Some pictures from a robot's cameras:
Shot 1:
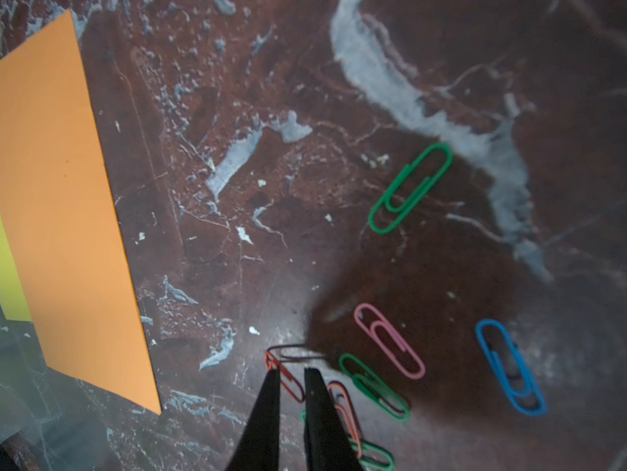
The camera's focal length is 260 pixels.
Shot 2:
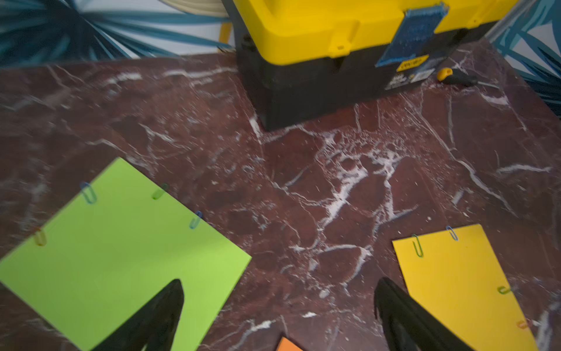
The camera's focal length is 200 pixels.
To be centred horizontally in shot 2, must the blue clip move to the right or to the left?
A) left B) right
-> B
